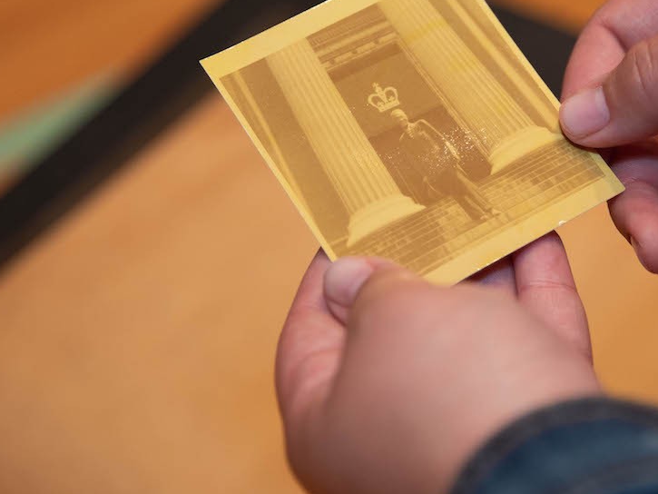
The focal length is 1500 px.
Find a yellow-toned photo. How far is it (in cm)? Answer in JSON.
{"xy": [409, 124], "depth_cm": 42.3}
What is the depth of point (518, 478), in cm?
31.0
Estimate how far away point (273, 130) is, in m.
0.416
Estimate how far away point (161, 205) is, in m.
0.534
